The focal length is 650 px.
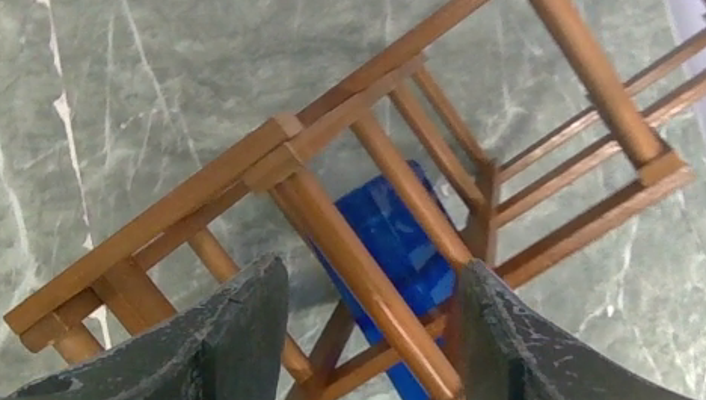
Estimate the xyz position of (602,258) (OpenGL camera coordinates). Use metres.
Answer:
(0.225, -0.053, -0.571)

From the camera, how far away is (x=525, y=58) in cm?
57.7

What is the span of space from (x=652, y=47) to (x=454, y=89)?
269mm

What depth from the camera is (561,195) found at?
0.56 meters

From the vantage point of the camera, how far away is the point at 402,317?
22.2cm

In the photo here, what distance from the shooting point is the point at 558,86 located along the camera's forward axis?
58.7 cm

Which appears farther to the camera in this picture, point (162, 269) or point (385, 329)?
point (162, 269)

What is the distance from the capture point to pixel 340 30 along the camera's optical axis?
19.70 inches

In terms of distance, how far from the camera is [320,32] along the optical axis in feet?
1.61

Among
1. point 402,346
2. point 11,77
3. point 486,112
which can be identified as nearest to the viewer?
point 402,346

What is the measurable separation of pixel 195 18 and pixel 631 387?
0.43m

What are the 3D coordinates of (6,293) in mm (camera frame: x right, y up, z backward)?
(-192, -52, -377)

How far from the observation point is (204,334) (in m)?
0.10

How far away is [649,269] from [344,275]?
1.542 feet

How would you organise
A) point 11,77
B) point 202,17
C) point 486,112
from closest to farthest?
point 11,77, point 202,17, point 486,112

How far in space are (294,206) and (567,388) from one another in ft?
0.48

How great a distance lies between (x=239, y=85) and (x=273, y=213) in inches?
3.64

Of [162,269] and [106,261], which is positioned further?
[162,269]

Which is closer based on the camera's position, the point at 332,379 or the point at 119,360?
the point at 119,360

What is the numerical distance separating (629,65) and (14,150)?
0.55m

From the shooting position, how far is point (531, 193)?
39.3 cm

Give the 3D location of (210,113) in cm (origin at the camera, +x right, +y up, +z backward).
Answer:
(-9.5, 5.8, -44.6)

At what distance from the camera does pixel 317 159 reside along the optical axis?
0.47 metres
